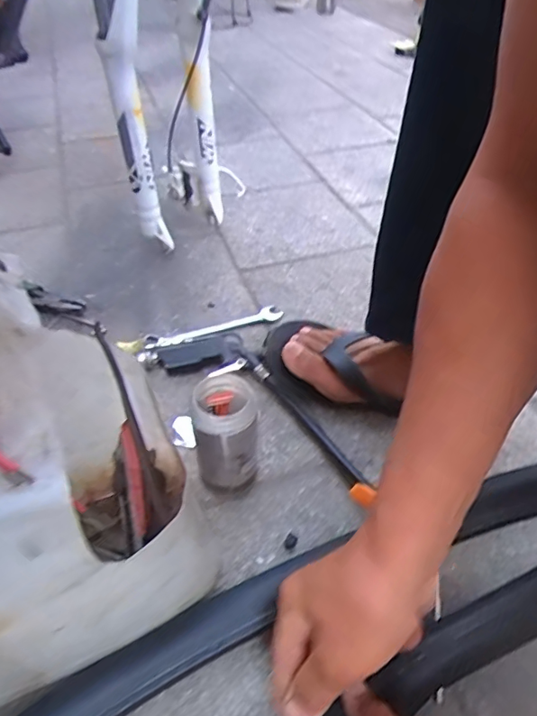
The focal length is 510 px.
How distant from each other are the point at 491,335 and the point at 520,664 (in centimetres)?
28.0

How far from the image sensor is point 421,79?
1.439 feet

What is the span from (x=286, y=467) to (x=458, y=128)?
1.192 feet

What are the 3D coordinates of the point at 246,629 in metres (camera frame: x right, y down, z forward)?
(-0.017, 0.206, 0.385)

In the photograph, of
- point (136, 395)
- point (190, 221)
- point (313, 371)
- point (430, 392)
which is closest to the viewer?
point (430, 392)

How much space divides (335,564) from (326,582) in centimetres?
1.2

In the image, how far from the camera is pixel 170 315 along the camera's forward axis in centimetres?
71.9

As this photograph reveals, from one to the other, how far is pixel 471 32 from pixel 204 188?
22.89 inches

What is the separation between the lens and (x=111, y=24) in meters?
0.751

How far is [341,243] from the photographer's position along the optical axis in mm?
864

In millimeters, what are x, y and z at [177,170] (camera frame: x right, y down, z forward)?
(-176, -359, 975)

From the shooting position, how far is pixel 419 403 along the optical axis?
0.304m

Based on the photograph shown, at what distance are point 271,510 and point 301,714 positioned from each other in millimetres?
181

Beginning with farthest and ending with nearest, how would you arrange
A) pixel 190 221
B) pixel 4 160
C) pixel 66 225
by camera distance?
pixel 4 160 > pixel 66 225 > pixel 190 221

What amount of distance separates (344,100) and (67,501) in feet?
5.406

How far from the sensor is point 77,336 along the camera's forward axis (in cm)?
40.4

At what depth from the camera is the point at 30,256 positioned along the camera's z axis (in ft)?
2.965

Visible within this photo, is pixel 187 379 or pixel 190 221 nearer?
pixel 187 379

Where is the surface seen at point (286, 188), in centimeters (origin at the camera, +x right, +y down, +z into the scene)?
(3.7, -35.3, 106.0)

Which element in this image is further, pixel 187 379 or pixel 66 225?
pixel 66 225

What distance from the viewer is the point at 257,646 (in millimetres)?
407

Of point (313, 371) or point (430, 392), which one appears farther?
point (313, 371)

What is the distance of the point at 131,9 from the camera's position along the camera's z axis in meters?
0.757
